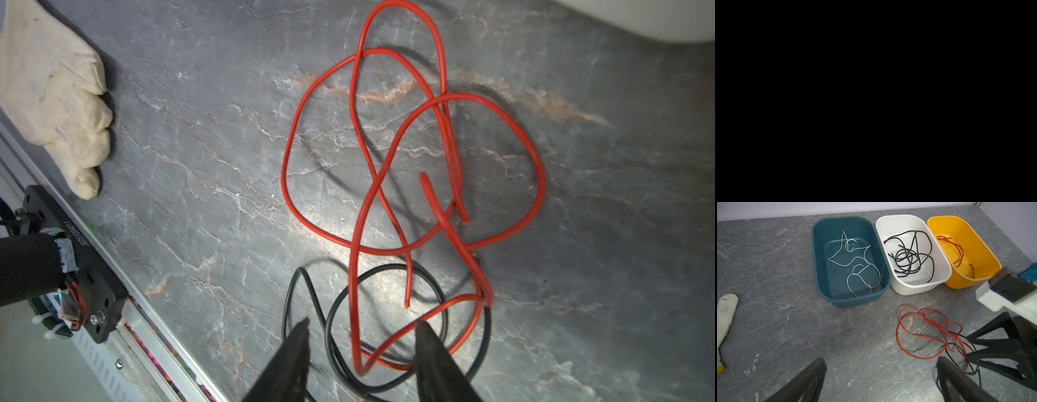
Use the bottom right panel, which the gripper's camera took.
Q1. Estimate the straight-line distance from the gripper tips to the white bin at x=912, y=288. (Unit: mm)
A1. My estimate: 203 mm.

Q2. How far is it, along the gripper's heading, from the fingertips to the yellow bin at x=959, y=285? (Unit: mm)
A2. Looks like 239 mm.

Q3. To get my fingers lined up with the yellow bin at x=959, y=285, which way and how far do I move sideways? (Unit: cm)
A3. Estimate: 23.2 cm to the right.

